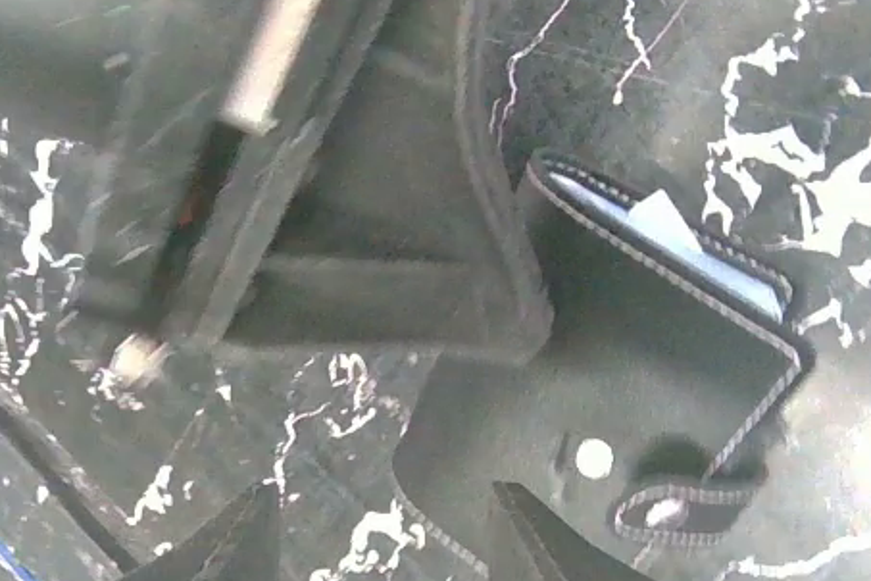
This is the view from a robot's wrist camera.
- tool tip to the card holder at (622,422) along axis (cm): 4
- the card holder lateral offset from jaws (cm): right by 6
